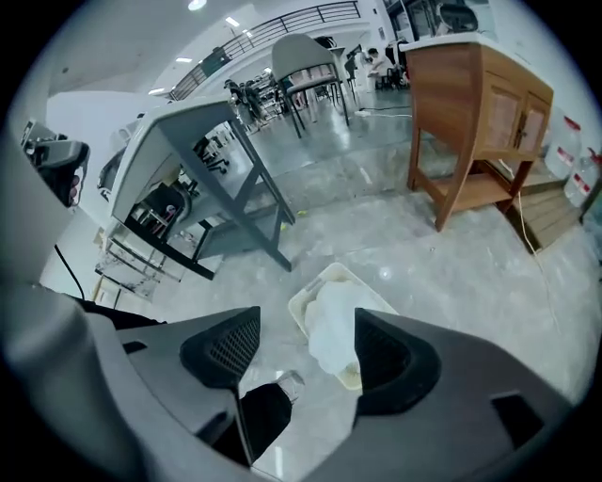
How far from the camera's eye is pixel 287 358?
0.500 m

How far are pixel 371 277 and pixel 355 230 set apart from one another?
0.274m

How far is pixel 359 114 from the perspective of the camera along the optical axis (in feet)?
3.535

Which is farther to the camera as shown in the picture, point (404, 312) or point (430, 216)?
point (430, 216)

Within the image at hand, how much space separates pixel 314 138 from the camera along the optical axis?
985 millimetres

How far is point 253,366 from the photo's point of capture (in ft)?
1.677

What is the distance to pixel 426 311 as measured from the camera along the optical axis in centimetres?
41.2

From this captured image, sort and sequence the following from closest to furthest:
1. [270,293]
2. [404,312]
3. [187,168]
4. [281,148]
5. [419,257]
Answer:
[187,168] → [404,312] → [419,257] → [270,293] → [281,148]

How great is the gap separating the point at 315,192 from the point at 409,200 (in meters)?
0.579

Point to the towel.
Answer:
(331,329)

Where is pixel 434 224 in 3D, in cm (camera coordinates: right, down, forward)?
(67.9, -7.8, 57.5)

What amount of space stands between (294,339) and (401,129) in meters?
1.347

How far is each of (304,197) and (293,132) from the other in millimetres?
1076

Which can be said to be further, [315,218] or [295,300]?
[315,218]

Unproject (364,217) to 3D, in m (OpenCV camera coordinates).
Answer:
(0.351, -0.123, 0.764)

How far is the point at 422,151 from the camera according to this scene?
1.874ft

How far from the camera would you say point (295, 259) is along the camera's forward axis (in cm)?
77.5

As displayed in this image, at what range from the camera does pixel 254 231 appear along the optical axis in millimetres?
520
